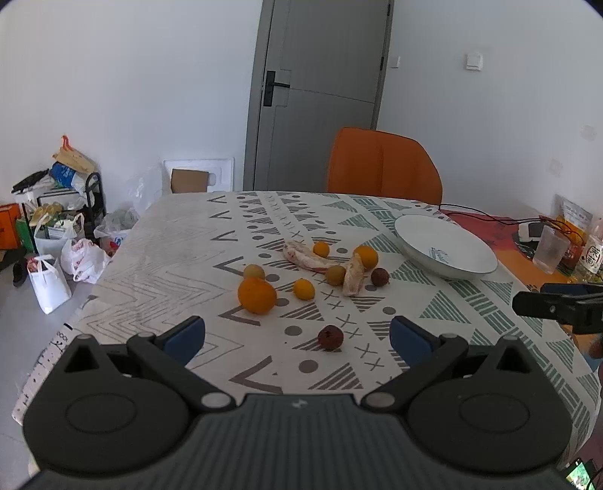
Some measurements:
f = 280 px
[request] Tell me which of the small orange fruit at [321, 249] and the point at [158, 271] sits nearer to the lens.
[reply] The point at [158, 271].
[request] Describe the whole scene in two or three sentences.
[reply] A table covered with a patterned cloth holds a scattering of round orange, brownish and dark red fruits, a couple of pale elongated items and a white dish. Behind it are an orange-brown chair, a grey door and white walls, with bags and other belongings piled on the floor to the left. The dark jaws of a gripper are in the foreground.
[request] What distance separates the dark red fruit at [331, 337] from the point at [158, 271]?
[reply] Best guess: 22.9 centimeters.
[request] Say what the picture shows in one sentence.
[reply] The picture shows a robot gripper's view of a cloth-covered table with assorted small fruits and a white dish on it, in a room with a grey door.
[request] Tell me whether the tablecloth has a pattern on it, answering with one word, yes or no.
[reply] Yes
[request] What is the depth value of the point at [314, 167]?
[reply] Depth: 182.3 centimeters.
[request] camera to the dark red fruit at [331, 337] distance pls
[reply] Looks like 25.8 centimeters.
